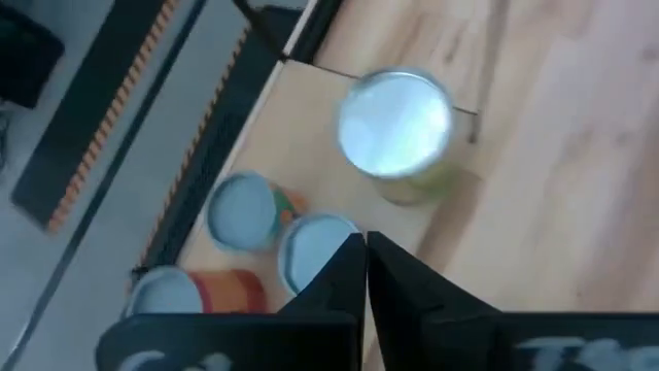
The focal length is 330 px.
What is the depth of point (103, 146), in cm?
169.4
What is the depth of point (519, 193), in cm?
28.0
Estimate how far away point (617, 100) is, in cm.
27.0
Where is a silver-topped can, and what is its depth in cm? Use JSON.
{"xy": [399, 144], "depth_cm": 17.8}
